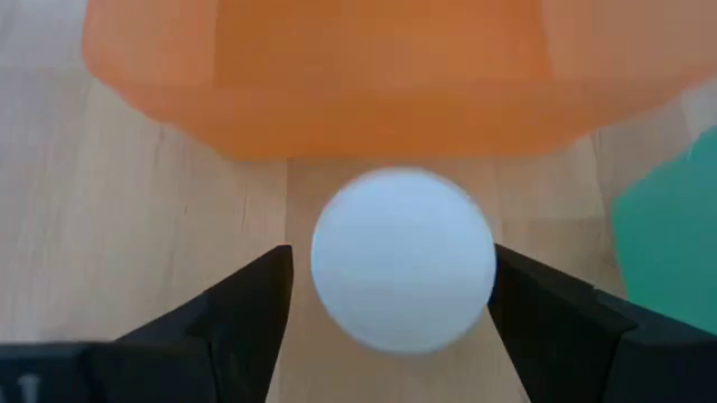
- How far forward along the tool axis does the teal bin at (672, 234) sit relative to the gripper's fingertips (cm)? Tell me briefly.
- Still 2.0 centimeters.
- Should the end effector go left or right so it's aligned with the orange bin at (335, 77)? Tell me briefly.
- Should be left.
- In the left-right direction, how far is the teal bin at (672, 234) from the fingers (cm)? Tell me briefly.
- Maybe 10.2 centimeters right.
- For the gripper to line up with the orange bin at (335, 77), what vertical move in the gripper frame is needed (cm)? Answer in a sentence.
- I'd say 5.0 centimeters up.
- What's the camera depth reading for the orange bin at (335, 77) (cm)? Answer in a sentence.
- The orange bin at (335, 77) sits about 17.2 centimeters away.
